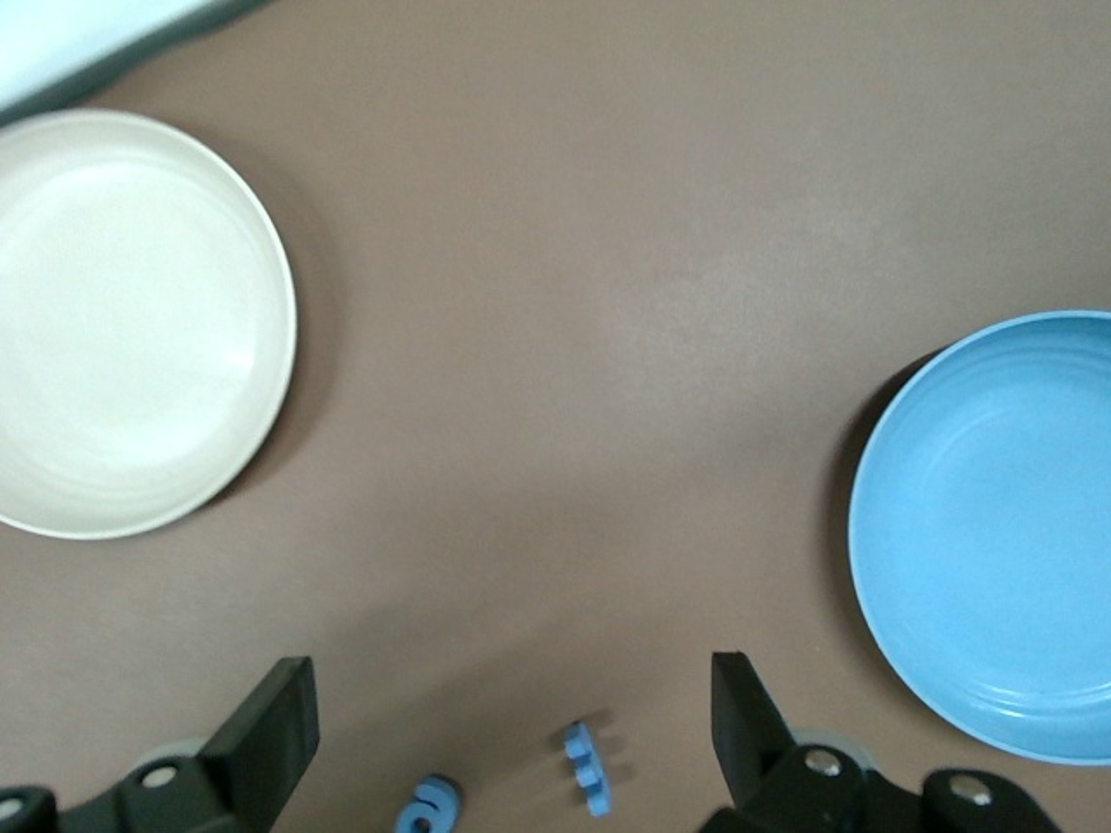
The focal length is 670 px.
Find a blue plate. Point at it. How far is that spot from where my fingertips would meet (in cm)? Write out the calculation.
Where the fingertips would meet: at (515, 664), depth ≈ 16.4 cm
Blue plate: at (981, 490), depth ≈ 31.3 cm
Forward = object depth - fingertip depth = 31.3 - 16.4 = 14.9 cm
Right of the fingertips ≈ 20.9 cm
Down from the fingertips ≈ -2.6 cm
Total distance = √(forward² + right² + down²) = √(14.9² + 20.9² + (-2.6)²) = 25.8 cm
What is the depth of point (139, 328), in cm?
32.6
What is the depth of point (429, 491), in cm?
32.6
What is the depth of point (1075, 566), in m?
0.309
